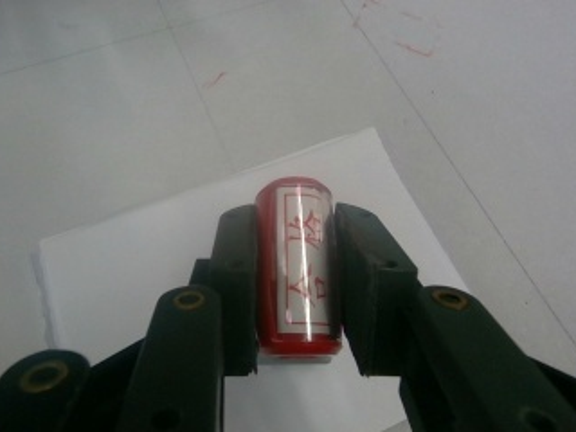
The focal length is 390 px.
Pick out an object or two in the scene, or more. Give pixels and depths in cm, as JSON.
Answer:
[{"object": "white paper", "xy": [152, 252], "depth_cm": 14.7}, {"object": "red stamp", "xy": [297, 261], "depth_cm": 9.4}]

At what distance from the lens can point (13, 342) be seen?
0.131 metres

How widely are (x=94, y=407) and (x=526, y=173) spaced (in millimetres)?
188

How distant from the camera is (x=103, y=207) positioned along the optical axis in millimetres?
154

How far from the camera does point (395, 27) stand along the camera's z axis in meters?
0.208

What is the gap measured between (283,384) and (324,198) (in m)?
0.069

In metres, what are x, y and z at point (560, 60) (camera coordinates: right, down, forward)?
(0.139, -0.080, 0.209)

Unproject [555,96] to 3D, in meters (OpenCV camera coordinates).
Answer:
(0.130, -0.058, 0.199)

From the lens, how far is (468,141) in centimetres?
18.4

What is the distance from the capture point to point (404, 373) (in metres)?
0.078

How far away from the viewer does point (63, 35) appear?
0.186 metres

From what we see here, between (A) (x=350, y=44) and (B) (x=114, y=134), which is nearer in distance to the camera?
(B) (x=114, y=134)

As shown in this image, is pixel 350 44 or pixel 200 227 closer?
pixel 200 227

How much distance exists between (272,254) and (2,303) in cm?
11.2

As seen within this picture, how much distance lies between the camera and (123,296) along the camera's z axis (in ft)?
0.459

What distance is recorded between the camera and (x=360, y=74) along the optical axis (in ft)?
0.634

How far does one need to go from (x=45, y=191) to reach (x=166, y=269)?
0.205 ft

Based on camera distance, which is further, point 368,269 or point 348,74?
point 348,74
